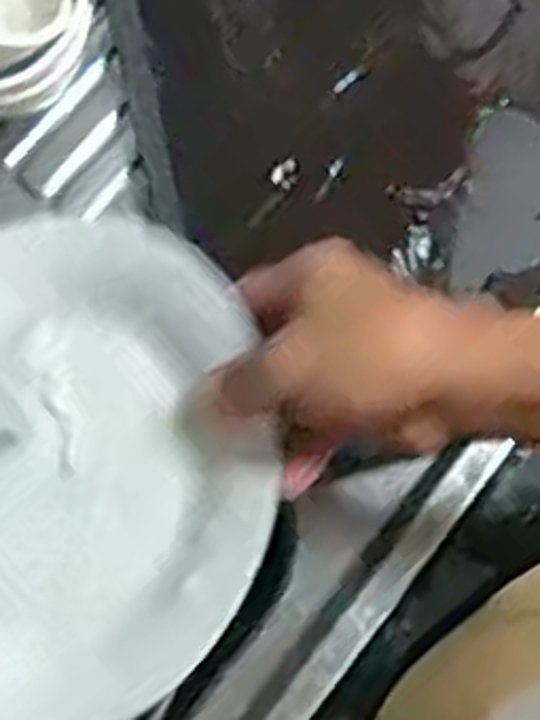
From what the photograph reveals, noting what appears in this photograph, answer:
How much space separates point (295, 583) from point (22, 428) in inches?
6.22

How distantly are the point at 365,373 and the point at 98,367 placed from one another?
0.548ft

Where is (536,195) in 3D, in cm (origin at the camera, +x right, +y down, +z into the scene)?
(14.8, -9.1, 66.8)

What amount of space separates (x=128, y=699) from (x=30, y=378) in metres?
0.168

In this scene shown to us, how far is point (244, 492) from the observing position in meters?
0.544

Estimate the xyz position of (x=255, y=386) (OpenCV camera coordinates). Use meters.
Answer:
(-0.006, 0.012, 0.549)

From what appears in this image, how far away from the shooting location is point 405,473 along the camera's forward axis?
0.623 m

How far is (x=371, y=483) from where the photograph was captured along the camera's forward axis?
626 mm

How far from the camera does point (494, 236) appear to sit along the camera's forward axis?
67.4 cm

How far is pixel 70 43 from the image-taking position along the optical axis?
621 mm

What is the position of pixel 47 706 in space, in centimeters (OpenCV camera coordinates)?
(-9.9, 15.5, 55.6)

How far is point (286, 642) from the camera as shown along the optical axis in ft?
2.035

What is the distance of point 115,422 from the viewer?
0.587m

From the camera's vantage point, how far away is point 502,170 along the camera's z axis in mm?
676

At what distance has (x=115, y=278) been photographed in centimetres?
59.0

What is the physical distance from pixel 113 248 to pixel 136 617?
0.173m

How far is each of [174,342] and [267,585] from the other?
0.144 metres

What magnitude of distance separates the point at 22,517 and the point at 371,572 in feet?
0.576
